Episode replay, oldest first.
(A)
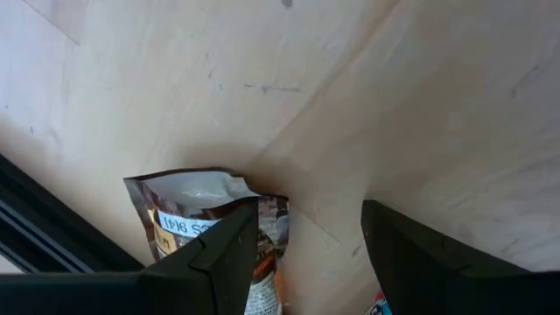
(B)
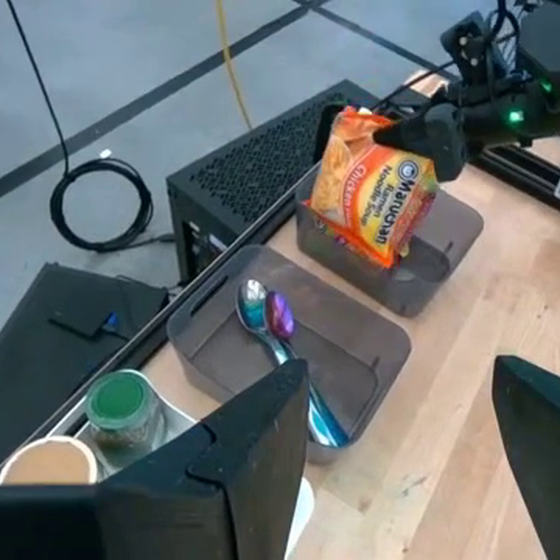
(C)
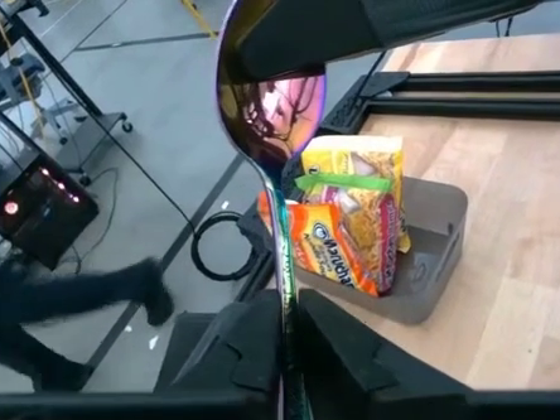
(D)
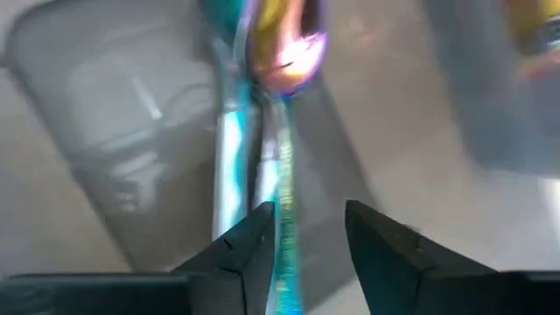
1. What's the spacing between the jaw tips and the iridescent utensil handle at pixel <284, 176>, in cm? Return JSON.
{"result_cm": 1.7}
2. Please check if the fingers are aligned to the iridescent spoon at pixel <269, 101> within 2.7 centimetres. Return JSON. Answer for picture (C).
{"result": false}
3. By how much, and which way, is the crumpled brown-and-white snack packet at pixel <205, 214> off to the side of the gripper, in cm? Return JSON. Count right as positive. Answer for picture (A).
{"right_cm": -3.7}
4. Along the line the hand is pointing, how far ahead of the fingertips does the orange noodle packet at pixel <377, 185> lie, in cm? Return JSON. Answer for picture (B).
{"result_cm": 41.3}
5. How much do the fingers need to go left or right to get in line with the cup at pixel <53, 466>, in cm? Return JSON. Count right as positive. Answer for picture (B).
{"right_cm": -20.4}
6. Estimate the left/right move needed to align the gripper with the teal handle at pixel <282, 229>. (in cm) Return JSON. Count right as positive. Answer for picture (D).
{"right_cm": -1.0}
